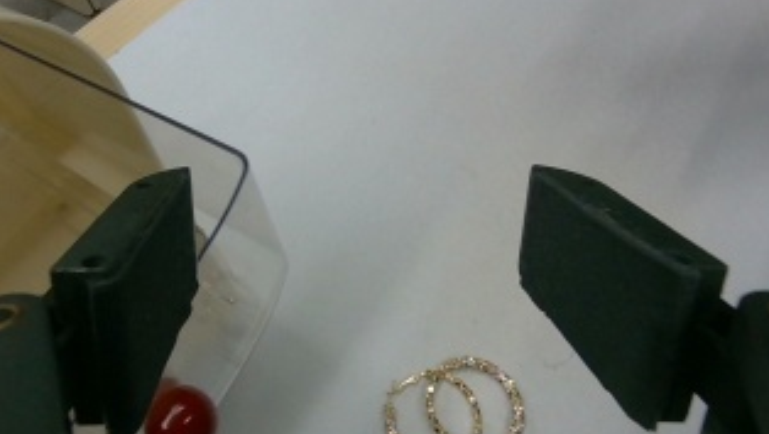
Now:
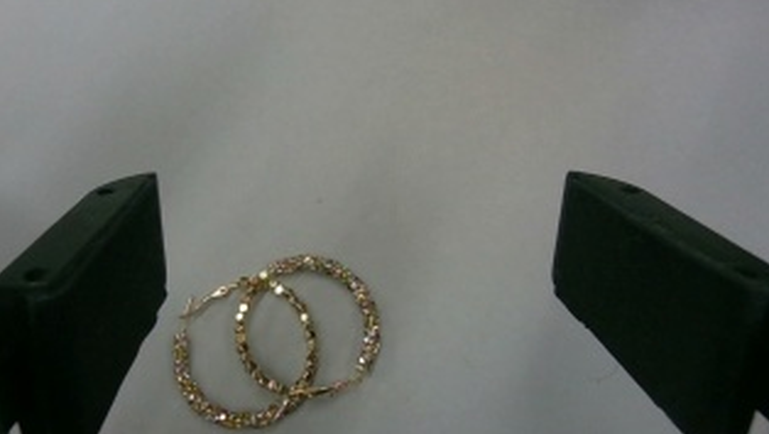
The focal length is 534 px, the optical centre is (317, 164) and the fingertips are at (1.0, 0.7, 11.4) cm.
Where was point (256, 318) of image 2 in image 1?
[438, 398]
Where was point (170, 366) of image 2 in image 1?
[383, 426]
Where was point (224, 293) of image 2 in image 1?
[415, 380]
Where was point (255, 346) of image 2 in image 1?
[440, 417]
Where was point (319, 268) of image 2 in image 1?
[479, 366]
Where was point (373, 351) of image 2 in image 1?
[520, 425]
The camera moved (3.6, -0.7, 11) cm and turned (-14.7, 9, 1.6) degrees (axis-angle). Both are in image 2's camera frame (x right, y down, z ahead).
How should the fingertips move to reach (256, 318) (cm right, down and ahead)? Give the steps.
In image 1: (438, 398)
Lens distortion: small
Corrected for the turn = (438, 398) rotated by (14.7, -9, -1.6) degrees = (350, 243)
Shift in x = 350 − 256 = 94 px
Pixels from centre = 350 − 317 = 33 px
Depth = (focal length × move right − pixels from centre × move ahead) ÷ shift = (534 × 3.6 − 33 × 11) ÷ 94 = (1922.4 − 363) ÷ 94 = 1559.4 ÷ 94 = 16.6 cm
Right of the camera = (x − centre x) × depth ÷ focal length = (256 − 317) × 16.6 ÷ 534 = -1.9 cm
Down from the camera = (y − centre y) × depth ÷ focal length = (318 − 164) × 16.6 ÷ 534 = 4.8 cm
From the fingertips = (right, down, depth) − fingertips = (-1.9, 4.8, 16.6) − (1.0, 0.7, 11.4) = (-2.9, 4.1, 5.2) cm
Between the fingers? no
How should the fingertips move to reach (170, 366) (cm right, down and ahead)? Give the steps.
In image 1: (383, 426)
Lens distortion: small
Corrected for the turn = (383, 426) rotated by (14.7, -9, -1.6) degrees = (301, 270)
Shift in x = 301 − 170 = 131 px
Pixels from centre = 301 − 317 = -16 px
Depth = (focal length × move right − pixels from centre × move ahead) ÷ shift = (534 × 3.6 − (-16) × 11) ÷ 131 = (1922.4 − (-176)) ÷ 131 = 2098.4 ÷ 131 = 16.0 cm
Right of the camera = (x − centre x) × depth ÷ focal length = (170 − 317) × 16.0 ÷ 534 = -4.4 cm
Down from the camera = (y − centre y) × depth ÷ focal length = (366 − 164) × 16.0 ÷ 534 = 6.1 cm
From the fingertips = (right, down, depth) − fingertips = (-4.4, 6.1, 16.0) − (1.0, 0.7, 11.4) = (-5.4, 5.4, 4.6) cm
Between the fingers? no
